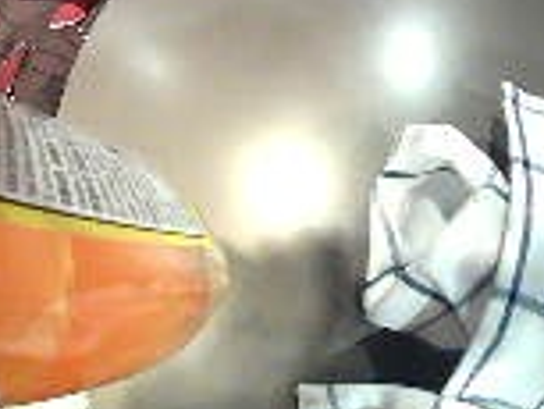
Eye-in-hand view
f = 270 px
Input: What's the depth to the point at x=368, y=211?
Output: That's 162 millimetres.
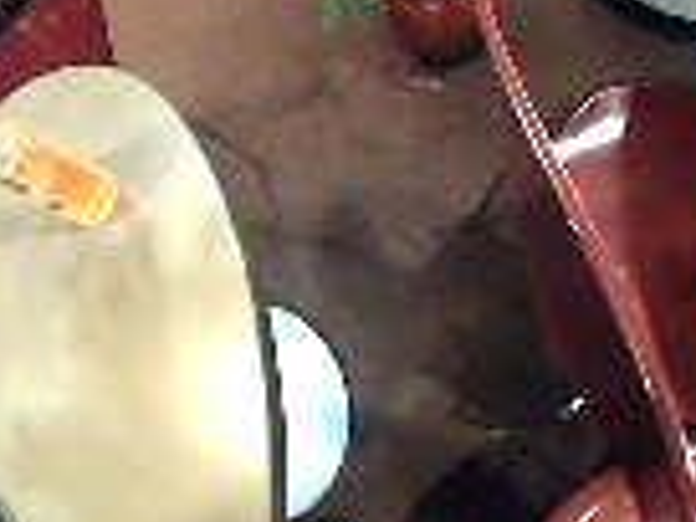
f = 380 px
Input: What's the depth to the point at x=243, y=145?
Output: That's 1259 millimetres.
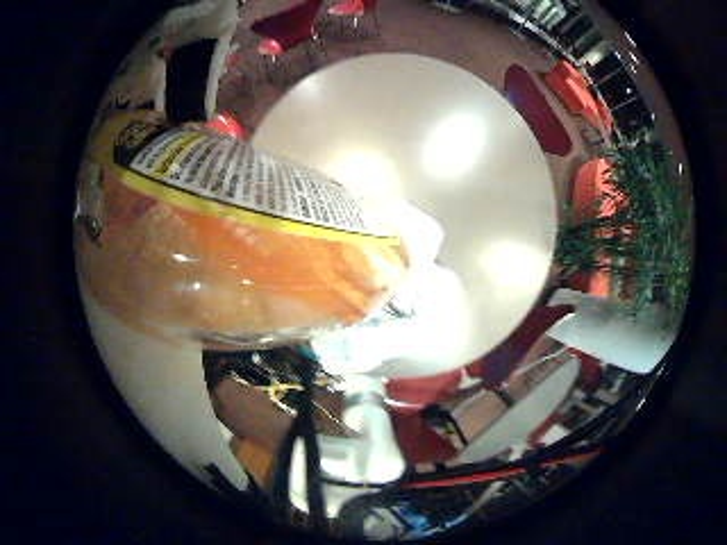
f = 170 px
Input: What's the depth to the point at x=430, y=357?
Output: That's 340 millimetres.
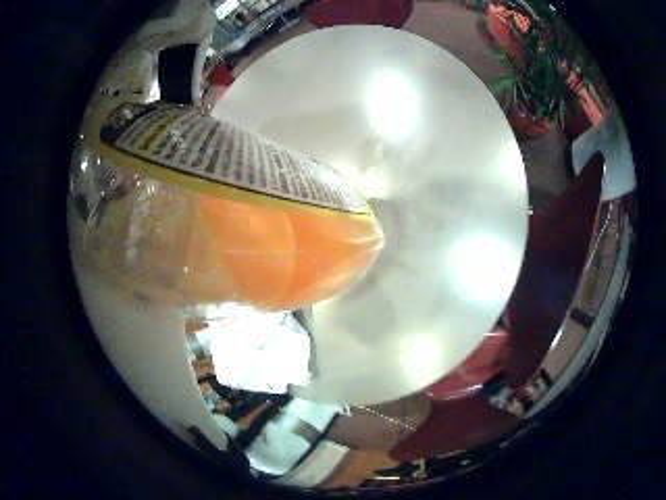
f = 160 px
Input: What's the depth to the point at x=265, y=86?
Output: That's 284 millimetres.
